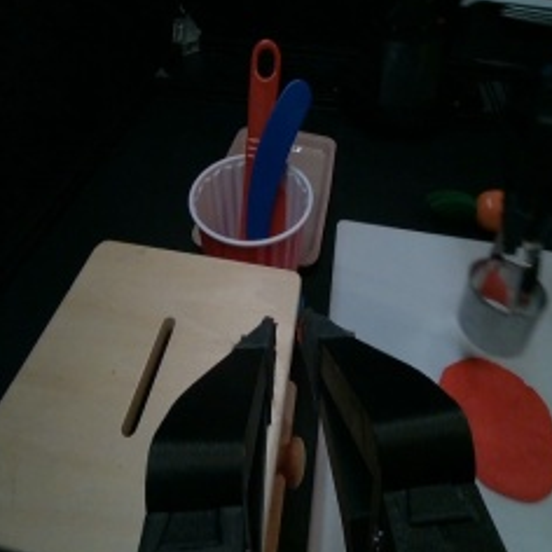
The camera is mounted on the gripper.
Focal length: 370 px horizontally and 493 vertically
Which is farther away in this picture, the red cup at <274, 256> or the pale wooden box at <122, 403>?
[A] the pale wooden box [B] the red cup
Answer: B
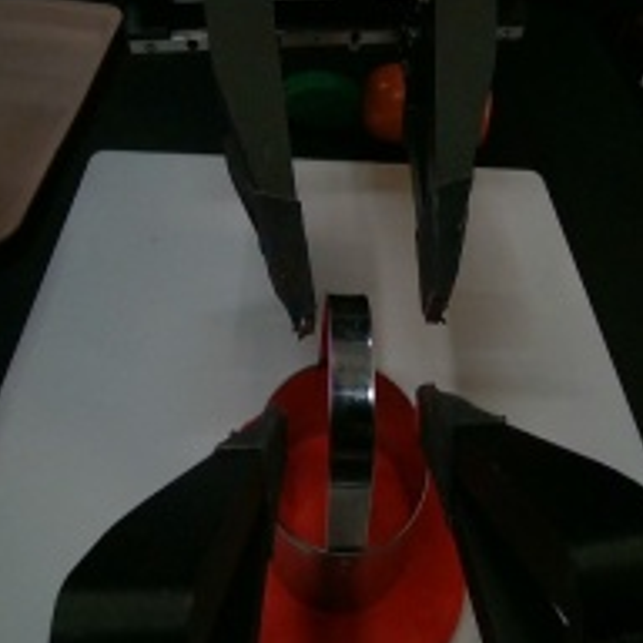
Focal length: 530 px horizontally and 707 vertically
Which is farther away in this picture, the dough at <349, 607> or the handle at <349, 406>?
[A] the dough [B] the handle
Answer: A
